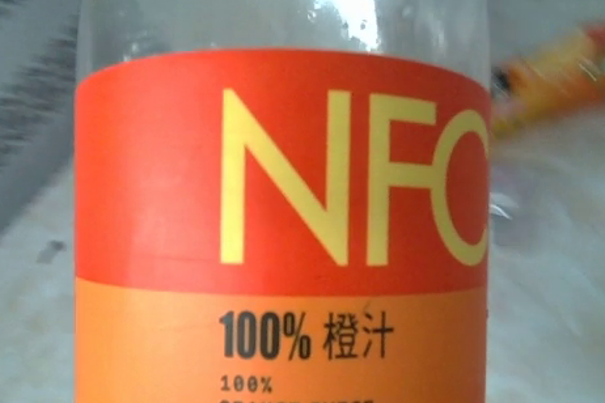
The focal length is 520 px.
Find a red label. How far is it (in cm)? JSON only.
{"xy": [297, 173], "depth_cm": 5.0}
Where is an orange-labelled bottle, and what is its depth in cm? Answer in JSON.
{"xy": [283, 97], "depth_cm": 4.9}
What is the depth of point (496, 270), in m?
0.38
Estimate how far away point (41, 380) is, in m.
0.49
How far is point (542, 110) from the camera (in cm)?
40.0
